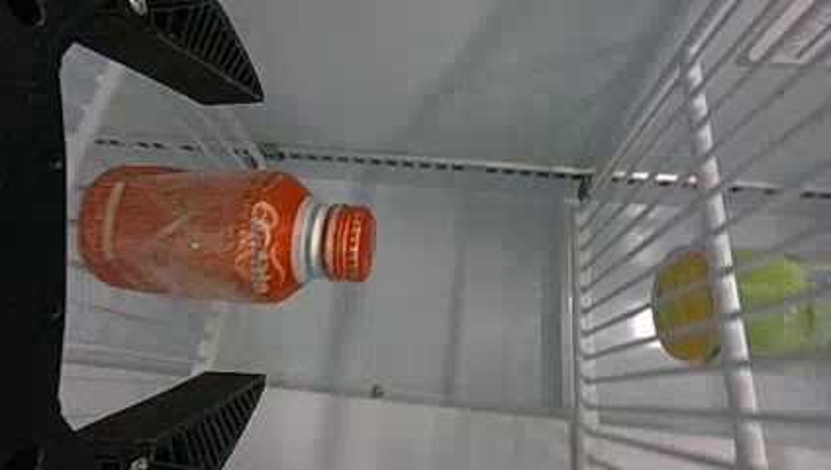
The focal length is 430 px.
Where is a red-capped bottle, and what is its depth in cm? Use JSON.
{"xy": [206, 235], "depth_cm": 18.1}
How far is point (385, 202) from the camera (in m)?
0.39
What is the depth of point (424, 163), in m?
0.36
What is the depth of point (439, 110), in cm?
29.4
